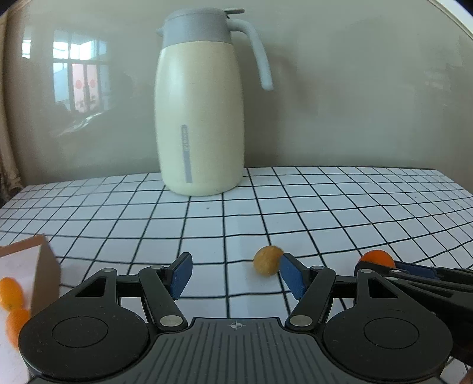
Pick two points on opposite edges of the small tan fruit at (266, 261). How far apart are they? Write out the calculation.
True span ≈ 2.7 cm
Edge pixels: (262, 276), (271, 245)
Apparent span = √((271 - 262)² + (276 - 245)²) = 32 px
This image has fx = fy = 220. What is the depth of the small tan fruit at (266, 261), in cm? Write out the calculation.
Distance from the camera = focal length · true span / apparent span = 220 · 2.7 / 32 = 18.6 cm
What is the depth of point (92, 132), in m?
0.374
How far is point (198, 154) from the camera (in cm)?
27.6
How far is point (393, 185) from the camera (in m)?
0.342
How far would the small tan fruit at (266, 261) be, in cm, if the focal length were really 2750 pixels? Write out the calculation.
Distance from the camera = focal length · true span / apparent span = 2750 · 2.7 / 32 = 232.0 cm
